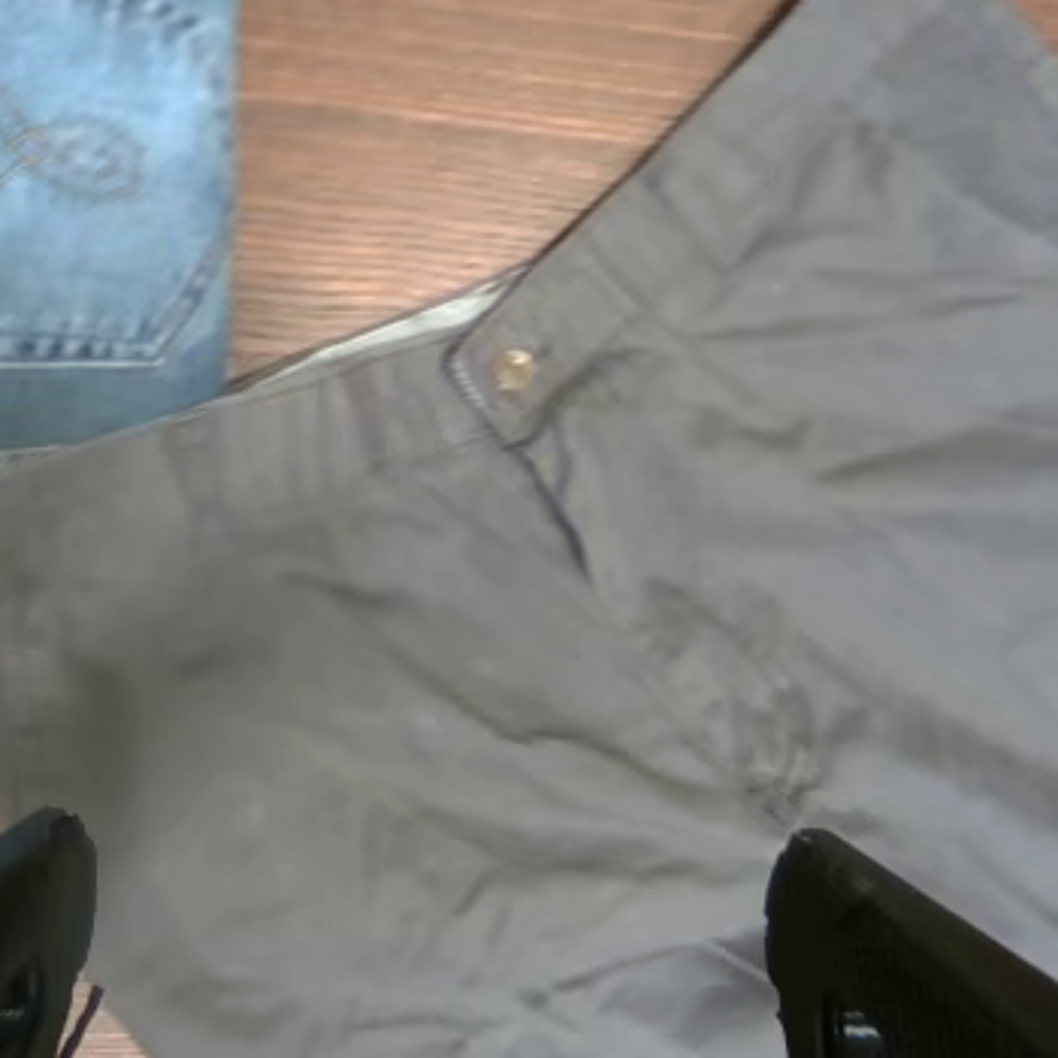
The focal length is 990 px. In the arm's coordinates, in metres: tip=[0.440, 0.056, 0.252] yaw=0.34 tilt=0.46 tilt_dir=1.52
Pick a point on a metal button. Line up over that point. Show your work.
Metal button: at (512, 361)
Where the gripper would land: (301, 589)
Error right in the image ~ 0.077 m
Error up in the image ~ 0.082 m
Image right, in the arm's axes = (cos(yaw), sin(yaw)) = (cos(0.34), sin(0.34)) = (0.943, 0.333)
Image up, in the arm's axes = (-sin(yaw), cos(yaw)) = (-0.333, 0.943)
Move = error right * image right + error up * image up = 0.077 * (0.943, 0.333) + 0.082 * (-0.333, 0.943) = (0.045, 0.103) m
Target = tip + move = (0.440, 0.056) + (0.045, 0.103) = (0.485, 0.159) m
Distance to move = sqrt(0.045**2 + 0.103**2) = 0.112 m
Lined up before the move (within 0.02 m)? 0.112 >= 0.02, so no
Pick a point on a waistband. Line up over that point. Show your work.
Waistband: at (358, 412)
Where the gripper would land: (301, 589)
Error right in the image ~ 0.020 m
Error up in the image ~ 0.062 m
Image right, in the arm's axes = (cos(yaw), sin(yaw)) = (cos(0.34), sin(0.34)) = (0.943, 0.333)
Image up, in the arm's axes = (-sin(yaw), cos(yaw)) = (-0.333, 0.943)
Move = error right * image right + error up * image up = 0.020 * (0.943, 0.333) + 0.062 * (-0.333, 0.943) = (-0.002, 0.065) m
Target = tip + move = (0.440, 0.056) + (-0.002, 0.065) = (0.438, 0.121) m
Distance to move = sqrt((-0.002)**2 + 0.065**2) = 0.065 m
Lined up before the move (within 0.02 m)? 0.065 >= 0.02, so no
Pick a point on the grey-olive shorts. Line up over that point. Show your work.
Grey-olive shorts: at (863, 527)
Where the gripper would land: (301, 589)
Error right in the image ~ 0.220 m
Error up in the image ~ 0.021 m
Image right, in the arm's axes = (cos(yaw), sin(yaw)) = (cos(0.34), sin(0.34)) = (0.943, 0.333)
Image up, in the arm's axes = (-sin(yaw), cos(yaw)) = (-0.333, 0.943)
Move = error right * image right + error up * image up = 0.220 * (0.943, 0.333) + 0.021 * (-0.333, 0.943) = (0.200, 0.093) m
Target = tip + move = (0.440, 0.056) + (0.200, 0.093) = (0.640, 0.149) m
Distance to move = sqrt(0.200**2 + 0.093**2) = 0.221 m
Lined up before the move (within 0.02 m)? 0.221 >= 0.02, so no
